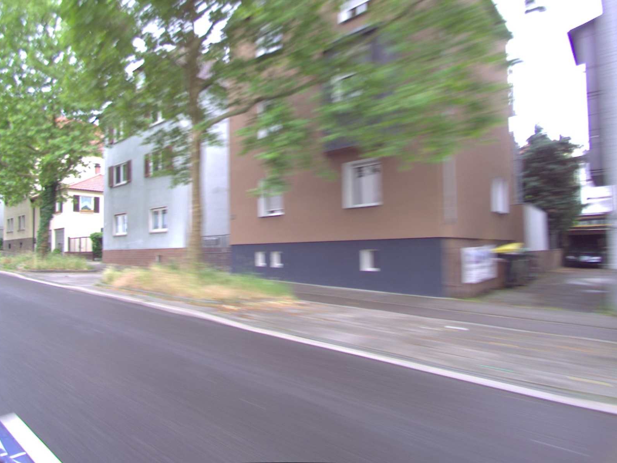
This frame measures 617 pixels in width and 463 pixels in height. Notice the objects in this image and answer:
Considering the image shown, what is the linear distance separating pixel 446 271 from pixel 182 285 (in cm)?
721

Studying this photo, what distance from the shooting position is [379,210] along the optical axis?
12.3 m

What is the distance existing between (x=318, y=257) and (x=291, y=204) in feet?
7.52

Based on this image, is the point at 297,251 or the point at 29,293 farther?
the point at 297,251

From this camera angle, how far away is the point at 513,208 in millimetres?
17885

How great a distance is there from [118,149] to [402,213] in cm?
1994

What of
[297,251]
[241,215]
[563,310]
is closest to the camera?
[563,310]

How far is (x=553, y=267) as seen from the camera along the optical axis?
73.6 feet

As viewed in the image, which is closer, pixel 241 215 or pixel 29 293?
pixel 29 293

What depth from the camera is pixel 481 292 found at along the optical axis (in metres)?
11.6

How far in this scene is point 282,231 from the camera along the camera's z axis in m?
14.8

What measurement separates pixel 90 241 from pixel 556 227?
110 feet

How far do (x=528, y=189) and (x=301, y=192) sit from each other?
580 inches

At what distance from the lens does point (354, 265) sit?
12830 mm

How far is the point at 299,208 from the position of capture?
47.0 ft

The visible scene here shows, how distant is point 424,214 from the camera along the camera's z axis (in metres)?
11.4

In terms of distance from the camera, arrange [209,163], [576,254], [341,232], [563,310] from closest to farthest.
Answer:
[563,310], [341,232], [209,163], [576,254]

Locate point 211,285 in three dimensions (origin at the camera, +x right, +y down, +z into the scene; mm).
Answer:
(-2193, 1183, 8618)

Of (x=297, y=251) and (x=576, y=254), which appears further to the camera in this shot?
(x=576, y=254)

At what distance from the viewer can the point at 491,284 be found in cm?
1209

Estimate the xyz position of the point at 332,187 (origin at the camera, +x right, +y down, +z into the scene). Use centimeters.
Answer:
(83, -149, 1339)

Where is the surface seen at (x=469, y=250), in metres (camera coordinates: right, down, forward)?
(5.34, 0.62, 13.02)

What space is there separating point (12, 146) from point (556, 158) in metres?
28.5
